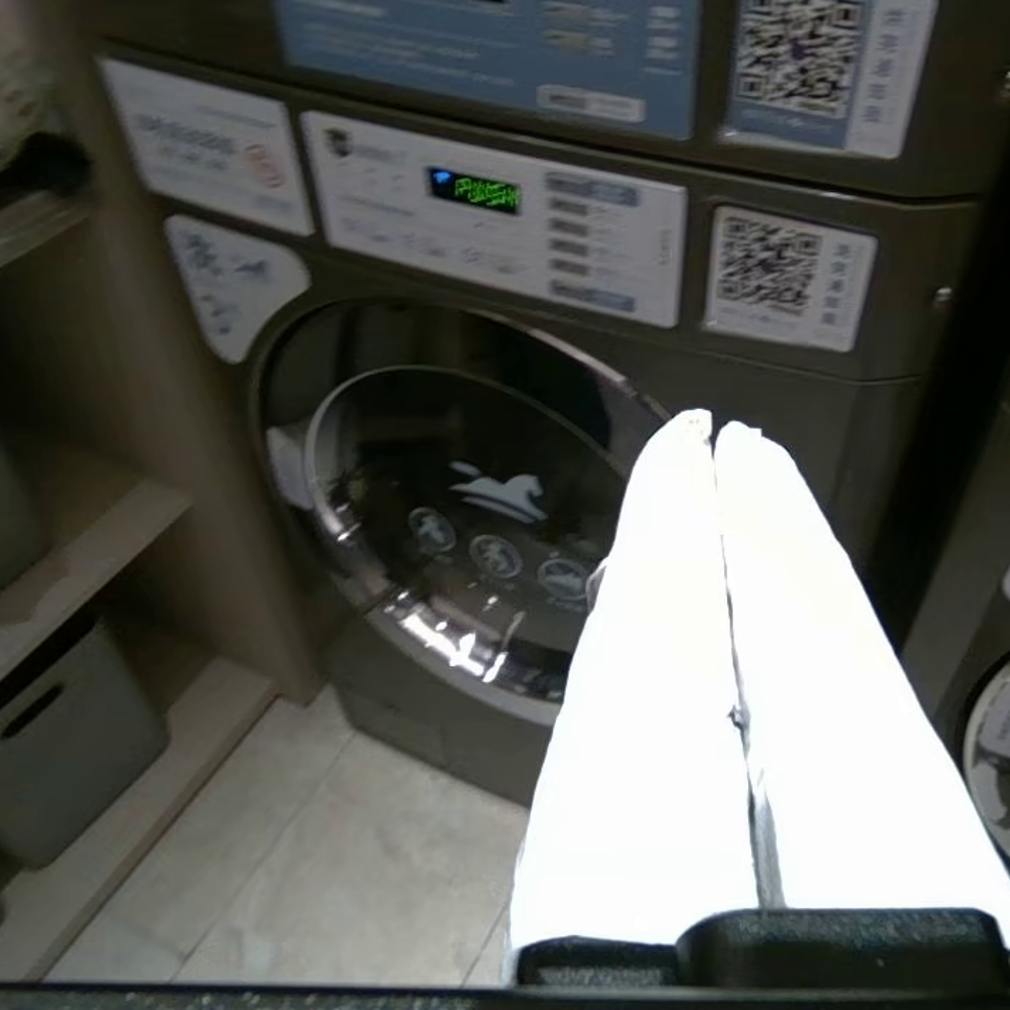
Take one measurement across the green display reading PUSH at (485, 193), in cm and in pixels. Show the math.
Physical span ≈ 6.3 cm
Edge pixels: (429, 181), (518, 200)
Span in the image = √((518 - 429)² + (200 - 181)²) = 91 px
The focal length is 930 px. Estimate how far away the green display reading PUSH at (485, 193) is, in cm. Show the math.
Depth = focal length × physical span / span in the image = 930 × 6.3 / 91 = 64.4 cm
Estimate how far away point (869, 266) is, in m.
0.566
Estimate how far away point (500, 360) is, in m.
0.724
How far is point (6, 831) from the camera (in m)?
1.144
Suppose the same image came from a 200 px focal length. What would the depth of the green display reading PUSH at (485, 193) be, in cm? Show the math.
Depth = focal length × physical span / span in the image = 200 × 6.3 / 91 = 13.8 cm
